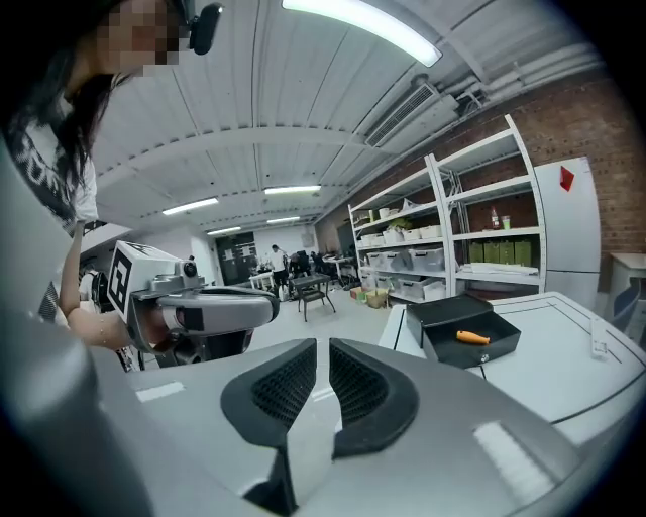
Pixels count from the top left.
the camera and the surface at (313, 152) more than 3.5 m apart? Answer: No.
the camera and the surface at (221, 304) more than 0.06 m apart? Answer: Yes.
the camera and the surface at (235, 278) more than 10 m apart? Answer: No.
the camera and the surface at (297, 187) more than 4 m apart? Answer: No.
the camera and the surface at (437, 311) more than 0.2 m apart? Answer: Yes.
